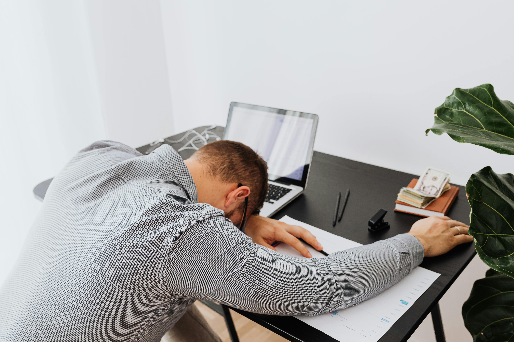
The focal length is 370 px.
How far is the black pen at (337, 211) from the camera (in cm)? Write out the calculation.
Edge pixels: (340, 191), (333, 226)
Actual size across the line of sight ≈ 11.6 cm
Size in pixels = √((340 - 333)² + (226 - 191)²) = 36 px
Distance from the camera = focal length × actual size / size in pixels = 370 × 11.6 / 36 = 119.2 cm
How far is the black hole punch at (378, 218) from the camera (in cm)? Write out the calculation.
Edge pixels: (380, 209), (380, 230)
Actual size across the line of sight ≈ 6.2 cm
Size in pixels = 230 - 209 = 21 px
Distance from the camera = focal length × actual size / size in pixels = 370 × 6.2 / 21 = 109.2 cm
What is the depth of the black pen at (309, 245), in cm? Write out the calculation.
Edge pixels: (297, 238), (327, 255)
Actual size across the line of sight ≈ 9.3 cm
Size in pixels = √((327 - 297)² + (255 - 238)²) = 34 px
Distance from the camera = focal length × actual size / size in pixels = 370 × 9.3 / 34 = 101.2 cm
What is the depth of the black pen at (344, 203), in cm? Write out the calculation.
Edge pixels: (349, 189), (339, 221)
Actual size across the line of sight ≈ 11.4 cm
Size in pixels = √((349 - 339)² + (221 - 189)²) = 34 px
Distance from the camera = focal length × actual size / size in pixels = 370 × 11.4 / 34 = 124.1 cm
